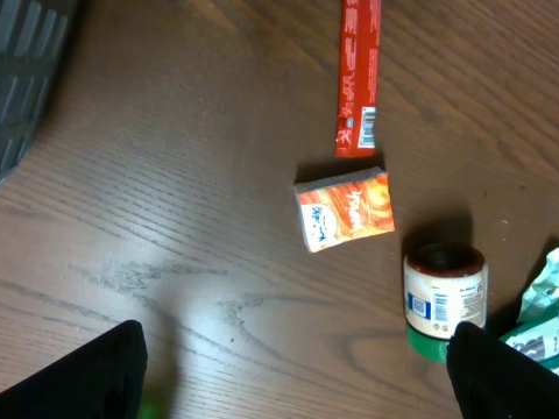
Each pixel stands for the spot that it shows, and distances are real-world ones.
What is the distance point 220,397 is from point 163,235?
0.17 meters

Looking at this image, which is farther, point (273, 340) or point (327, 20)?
point (273, 340)

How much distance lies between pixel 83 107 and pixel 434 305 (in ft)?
1.01

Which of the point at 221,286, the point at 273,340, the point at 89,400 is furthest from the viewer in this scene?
the point at 273,340

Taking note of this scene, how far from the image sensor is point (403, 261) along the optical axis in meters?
0.35

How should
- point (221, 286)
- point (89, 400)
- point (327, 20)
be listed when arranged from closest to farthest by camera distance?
1. point (89, 400)
2. point (327, 20)
3. point (221, 286)

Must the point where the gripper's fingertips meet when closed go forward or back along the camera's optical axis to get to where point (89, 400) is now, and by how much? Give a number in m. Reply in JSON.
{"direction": "back", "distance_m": 0.019}

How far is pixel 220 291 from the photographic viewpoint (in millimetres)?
333

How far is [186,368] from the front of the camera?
35.1 centimetres

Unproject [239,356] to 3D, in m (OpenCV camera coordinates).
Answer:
(-0.037, 0.138, 0.354)

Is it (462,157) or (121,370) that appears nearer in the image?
(121,370)

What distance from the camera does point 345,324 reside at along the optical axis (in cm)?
35.9

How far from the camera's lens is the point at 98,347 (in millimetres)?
80

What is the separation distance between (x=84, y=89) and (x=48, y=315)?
0.617 ft

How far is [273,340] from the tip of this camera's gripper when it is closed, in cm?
27.4

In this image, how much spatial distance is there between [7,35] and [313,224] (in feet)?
0.70

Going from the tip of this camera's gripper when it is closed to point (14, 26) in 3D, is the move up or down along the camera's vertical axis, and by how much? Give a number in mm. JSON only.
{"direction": "up", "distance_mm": 120}

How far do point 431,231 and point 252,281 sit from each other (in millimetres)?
170

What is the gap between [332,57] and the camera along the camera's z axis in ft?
0.95

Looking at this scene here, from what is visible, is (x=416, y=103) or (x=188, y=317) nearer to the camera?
(x=416, y=103)

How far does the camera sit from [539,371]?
6.5 cm

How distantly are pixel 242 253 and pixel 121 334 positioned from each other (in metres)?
0.24

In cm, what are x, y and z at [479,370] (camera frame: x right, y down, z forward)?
(4.3, 3.4, 7.8)

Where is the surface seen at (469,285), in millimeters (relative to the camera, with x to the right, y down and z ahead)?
(147, 59, 285)

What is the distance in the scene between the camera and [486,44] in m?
0.30

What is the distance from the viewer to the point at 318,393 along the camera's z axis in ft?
1.24

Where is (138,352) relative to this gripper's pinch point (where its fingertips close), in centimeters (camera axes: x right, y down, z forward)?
(-3.9, 0.3, 0.3)
